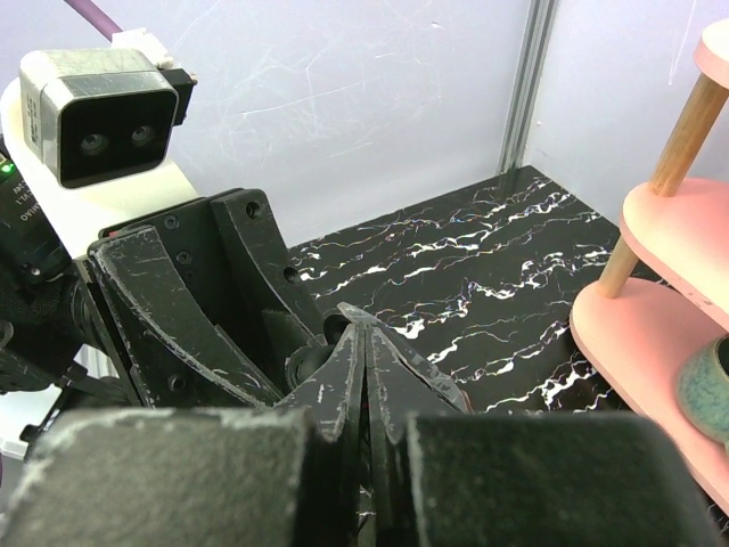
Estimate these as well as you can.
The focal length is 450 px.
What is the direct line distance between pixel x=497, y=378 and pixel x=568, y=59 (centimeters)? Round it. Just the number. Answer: 53
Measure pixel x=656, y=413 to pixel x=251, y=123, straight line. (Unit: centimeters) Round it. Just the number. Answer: 61
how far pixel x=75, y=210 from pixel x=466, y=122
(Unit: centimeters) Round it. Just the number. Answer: 73
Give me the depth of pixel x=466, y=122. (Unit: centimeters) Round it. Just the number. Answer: 79
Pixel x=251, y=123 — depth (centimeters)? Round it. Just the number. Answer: 62
